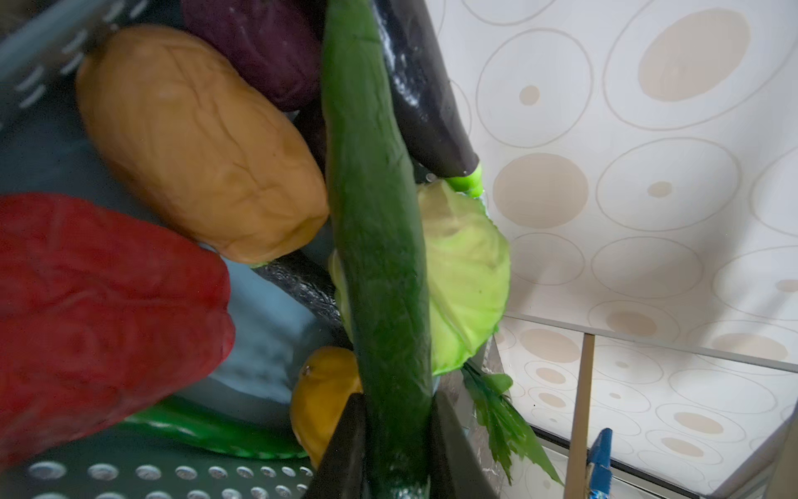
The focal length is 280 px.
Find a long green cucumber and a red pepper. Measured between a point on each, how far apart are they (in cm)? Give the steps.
Long green cucumber: at (375, 213), depth ~ 7.0 cm
Red pepper: at (117, 328), depth ~ 6.6 cm
Difference across the image ~ 6.6 cm
Depth difference = 7.0 - 6.6 = 0.4 cm
Distance = sqrt(difference across the image**2 + depth difference**2) = sqrt(6.6**2 + 0.4**2) = 6.6 cm
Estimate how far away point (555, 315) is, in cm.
47.9
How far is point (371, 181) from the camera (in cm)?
7.0
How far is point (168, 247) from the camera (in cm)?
8.6
